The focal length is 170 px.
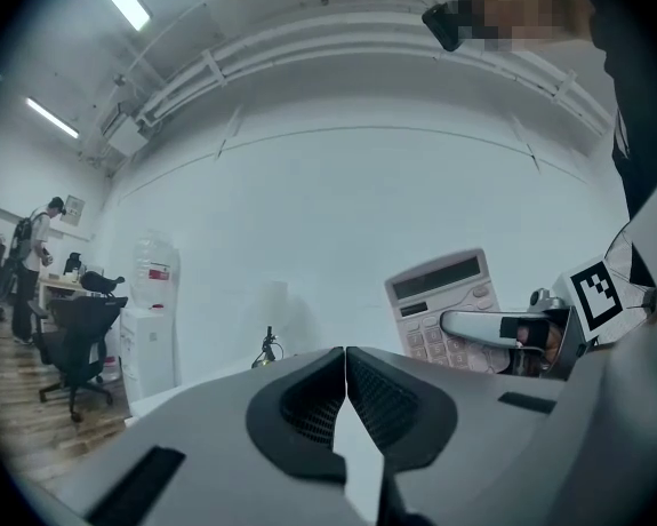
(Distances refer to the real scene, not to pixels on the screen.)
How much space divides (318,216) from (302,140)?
2.076 ft

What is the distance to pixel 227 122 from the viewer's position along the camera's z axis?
1.307m

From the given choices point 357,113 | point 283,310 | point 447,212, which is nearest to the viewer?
point 283,310

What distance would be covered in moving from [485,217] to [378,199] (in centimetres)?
58.4

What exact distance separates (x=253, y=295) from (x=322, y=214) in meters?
0.549

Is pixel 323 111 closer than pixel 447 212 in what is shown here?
No

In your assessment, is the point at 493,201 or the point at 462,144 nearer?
the point at 493,201

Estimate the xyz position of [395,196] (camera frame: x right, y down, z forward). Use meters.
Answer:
(0.343, -0.347, 0.816)

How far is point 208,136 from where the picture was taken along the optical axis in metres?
1.323

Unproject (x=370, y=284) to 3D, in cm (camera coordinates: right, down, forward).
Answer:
(18.7, 9.4, 74.5)

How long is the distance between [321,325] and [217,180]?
1258mm

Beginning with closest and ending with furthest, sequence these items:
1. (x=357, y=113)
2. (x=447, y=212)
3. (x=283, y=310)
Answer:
(x=283, y=310)
(x=447, y=212)
(x=357, y=113)

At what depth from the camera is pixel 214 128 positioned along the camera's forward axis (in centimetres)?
134.4

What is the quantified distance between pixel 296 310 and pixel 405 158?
102.0 cm

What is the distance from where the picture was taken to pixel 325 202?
2.892 feet

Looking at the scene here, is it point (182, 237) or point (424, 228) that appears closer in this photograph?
point (424, 228)

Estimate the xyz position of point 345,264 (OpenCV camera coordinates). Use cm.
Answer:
(7.9, 0.8, 78.8)

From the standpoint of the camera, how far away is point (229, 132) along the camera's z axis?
1.250 meters

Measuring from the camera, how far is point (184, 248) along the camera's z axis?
1029 millimetres

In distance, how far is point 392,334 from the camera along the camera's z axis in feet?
2.219

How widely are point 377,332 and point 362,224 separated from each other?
1.653ft

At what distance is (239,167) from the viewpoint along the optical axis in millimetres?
1088

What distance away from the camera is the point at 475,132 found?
2.656ft
